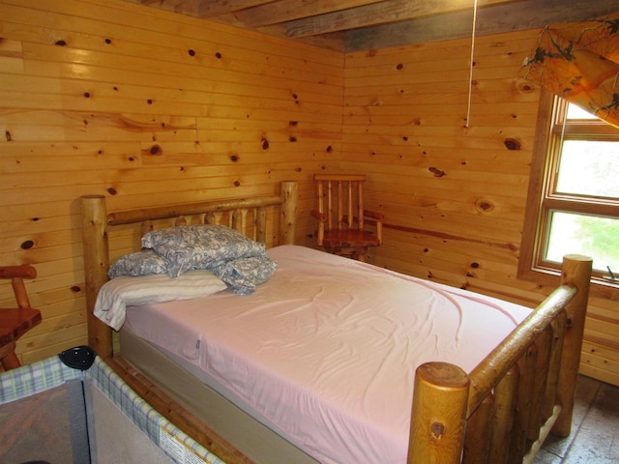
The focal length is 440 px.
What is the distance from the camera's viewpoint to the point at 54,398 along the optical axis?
55.1 inches

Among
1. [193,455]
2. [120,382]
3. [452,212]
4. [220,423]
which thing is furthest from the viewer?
[452,212]

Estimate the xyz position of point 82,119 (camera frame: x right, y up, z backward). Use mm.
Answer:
(-1233, 613, -2396)

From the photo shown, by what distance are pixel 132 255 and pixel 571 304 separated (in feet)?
7.25

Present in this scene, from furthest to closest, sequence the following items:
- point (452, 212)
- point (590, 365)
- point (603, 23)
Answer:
point (452, 212) > point (590, 365) > point (603, 23)

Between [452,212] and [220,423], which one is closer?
[220,423]

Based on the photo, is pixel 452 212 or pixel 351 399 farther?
pixel 452 212

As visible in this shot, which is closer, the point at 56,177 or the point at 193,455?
the point at 193,455

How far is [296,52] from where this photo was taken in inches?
136

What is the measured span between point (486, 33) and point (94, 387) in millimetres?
3092

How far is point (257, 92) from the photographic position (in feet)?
10.6

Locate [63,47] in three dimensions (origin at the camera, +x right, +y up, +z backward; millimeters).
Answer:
(-1269, 950, -2271)

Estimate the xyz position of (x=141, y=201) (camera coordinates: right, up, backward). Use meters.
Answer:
(-1.03, 0.19, -2.71)

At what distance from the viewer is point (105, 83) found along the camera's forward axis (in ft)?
8.07

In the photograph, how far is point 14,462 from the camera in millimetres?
1341

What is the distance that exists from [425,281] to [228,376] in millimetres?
1351

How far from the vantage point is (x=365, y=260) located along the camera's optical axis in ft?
12.2

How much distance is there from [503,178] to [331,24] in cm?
162

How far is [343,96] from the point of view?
3920 mm

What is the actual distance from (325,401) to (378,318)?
71 cm

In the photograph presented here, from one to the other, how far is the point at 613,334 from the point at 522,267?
0.65 meters

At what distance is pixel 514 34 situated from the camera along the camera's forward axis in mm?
2875

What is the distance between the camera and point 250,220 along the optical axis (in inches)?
131
